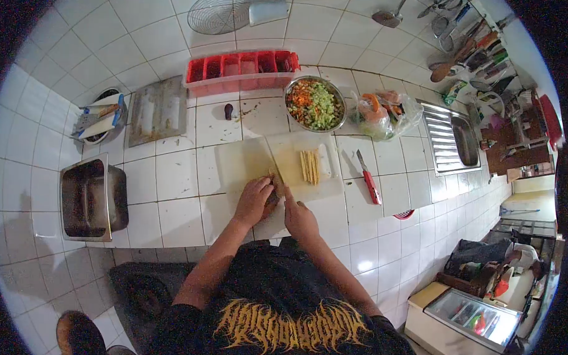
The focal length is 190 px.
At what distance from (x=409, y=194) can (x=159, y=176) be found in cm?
93.5

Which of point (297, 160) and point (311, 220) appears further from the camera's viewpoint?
point (297, 160)

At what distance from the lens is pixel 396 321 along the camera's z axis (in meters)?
1.352

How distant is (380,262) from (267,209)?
1.547 metres

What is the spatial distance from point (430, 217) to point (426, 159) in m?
1.452

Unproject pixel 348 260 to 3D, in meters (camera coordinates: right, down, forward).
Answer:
(0.568, 0.709, 1.482)

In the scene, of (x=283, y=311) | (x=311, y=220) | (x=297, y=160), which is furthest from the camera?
(x=297, y=160)

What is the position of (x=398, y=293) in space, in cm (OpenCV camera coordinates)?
(123.4, 119.9, 148.6)

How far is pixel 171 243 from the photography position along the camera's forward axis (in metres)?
0.505

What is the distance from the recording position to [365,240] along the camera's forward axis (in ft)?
4.918

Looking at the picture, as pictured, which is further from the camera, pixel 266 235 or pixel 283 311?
pixel 266 235

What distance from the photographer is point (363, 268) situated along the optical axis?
1.490 metres

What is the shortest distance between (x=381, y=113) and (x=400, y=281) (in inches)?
72.20

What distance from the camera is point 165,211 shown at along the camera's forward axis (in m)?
0.527

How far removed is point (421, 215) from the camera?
162.5 cm

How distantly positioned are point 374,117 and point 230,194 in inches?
20.61

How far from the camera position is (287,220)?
51.4cm

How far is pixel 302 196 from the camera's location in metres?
0.603

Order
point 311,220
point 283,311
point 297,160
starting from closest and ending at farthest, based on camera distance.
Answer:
point 283,311 < point 311,220 < point 297,160

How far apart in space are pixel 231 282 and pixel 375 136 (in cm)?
63.3

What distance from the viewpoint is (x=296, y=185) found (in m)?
0.594

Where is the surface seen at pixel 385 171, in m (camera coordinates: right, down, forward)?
(0.383, -0.028, 0.656)
